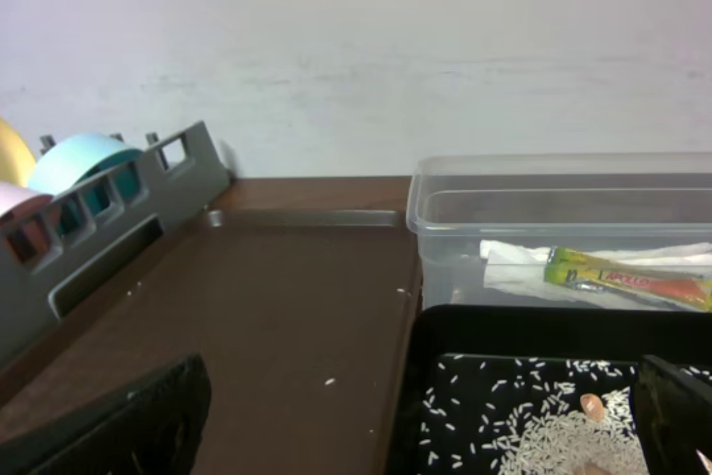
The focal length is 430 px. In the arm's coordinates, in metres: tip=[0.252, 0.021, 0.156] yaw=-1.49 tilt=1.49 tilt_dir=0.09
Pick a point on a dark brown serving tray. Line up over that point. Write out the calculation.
Dark brown serving tray: at (276, 290)
Going straight down, the gripper lands: below the picture
Error right in the picture ~ -0.144 m
Error up in the picture ~ 0.255 m
Picture right, in the arm's axes = (cos(yaw), sin(yaw)) = (cos(-1.49), sin(-1.49)) = (0.081, -0.997)
Picture up, in the arm's axes = (-sin(yaw), cos(yaw)) = (0.997, 0.081)
Move = error right * picture right + error up * picture up = -0.144 * (0.081, -0.997) + 0.255 * (0.997, 0.081) = (0.243, 0.164) m
Target = tip + move = (0.252, 0.021) + (0.243, 0.164) = (0.495, 0.185) m
Distance to move = sqrt(0.243**2 + 0.164**2) = 0.293 m
Already lined up (within 0.02 m)? 0.293 >= 0.02, so no
